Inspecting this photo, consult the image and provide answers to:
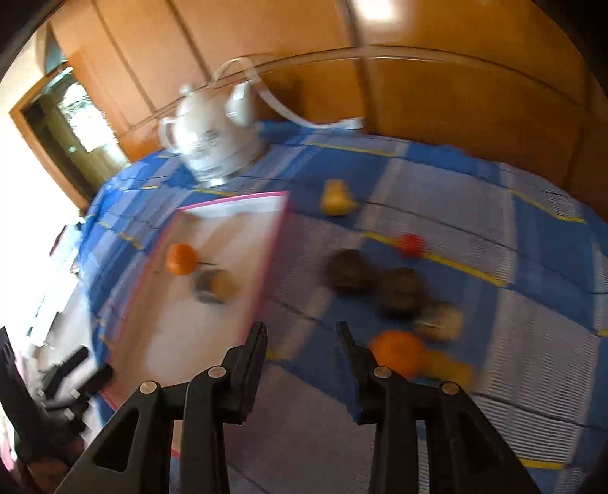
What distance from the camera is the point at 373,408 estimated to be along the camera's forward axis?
64mm

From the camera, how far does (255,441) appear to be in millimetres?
152

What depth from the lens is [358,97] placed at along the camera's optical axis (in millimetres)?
322

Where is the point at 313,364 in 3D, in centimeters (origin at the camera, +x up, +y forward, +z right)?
(-8.3, 18.3, 1.2)

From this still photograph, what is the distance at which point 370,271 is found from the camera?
0.199m

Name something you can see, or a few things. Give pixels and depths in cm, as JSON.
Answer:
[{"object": "white ceramic kettle", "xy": [212, 136], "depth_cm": 31.7}, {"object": "pink-rimmed shallow box", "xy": [271, 243], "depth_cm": 22.8}, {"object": "yellow fruit", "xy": [336, 201], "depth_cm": 24.3}, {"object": "small red fruit", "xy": [410, 243], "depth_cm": 20.1}]

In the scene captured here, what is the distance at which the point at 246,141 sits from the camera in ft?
1.161

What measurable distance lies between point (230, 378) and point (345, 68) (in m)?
0.437

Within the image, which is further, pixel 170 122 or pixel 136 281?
pixel 170 122

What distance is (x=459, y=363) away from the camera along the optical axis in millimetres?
136

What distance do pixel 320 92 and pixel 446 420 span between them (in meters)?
0.476

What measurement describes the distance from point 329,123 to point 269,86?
15.3cm

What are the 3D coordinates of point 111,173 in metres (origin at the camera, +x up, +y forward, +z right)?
(1.639, 2.892, -3.333)

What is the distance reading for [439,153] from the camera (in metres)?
0.280

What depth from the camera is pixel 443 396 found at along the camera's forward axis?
6.0 cm

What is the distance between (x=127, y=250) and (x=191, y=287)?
0.226m

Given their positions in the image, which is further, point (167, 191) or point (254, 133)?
point (167, 191)

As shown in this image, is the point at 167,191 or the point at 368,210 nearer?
the point at 368,210
